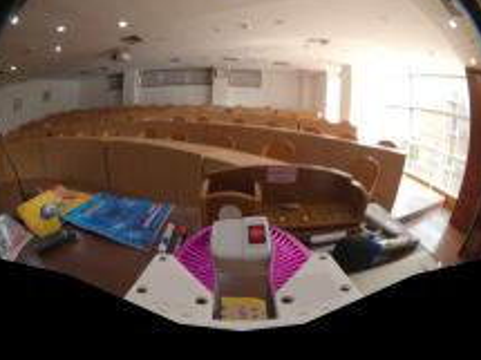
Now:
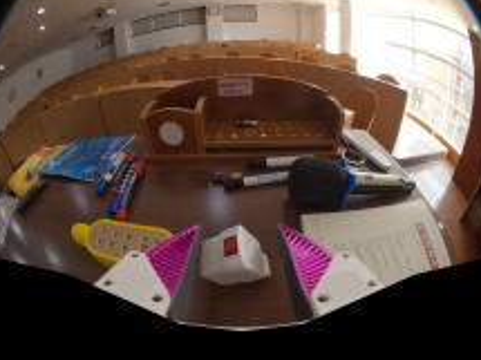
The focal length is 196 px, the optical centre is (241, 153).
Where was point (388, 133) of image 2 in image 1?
[387, 195]
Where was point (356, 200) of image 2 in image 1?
[379, 261]
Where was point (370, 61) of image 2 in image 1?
[369, 127]
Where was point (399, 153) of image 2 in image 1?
[397, 211]
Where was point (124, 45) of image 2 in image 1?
[131, 94]
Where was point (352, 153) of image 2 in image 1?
[371, 226]
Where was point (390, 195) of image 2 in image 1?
[401, 252]
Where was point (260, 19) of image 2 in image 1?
[264, 84]
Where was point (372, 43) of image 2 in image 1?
[370, 107]
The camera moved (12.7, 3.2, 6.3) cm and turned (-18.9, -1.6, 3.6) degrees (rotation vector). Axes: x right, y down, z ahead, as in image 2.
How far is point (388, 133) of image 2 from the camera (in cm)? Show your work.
Same point in image 1: (387, 195)
Lens distortion: too large to triangulate
Depth by eye ≈ 181.8 cm
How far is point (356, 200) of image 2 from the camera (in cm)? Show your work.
Same point in image 1: (379, 261)
Lens distortion: too large to triangulate
Depth by eye ≈ 26.9 cm
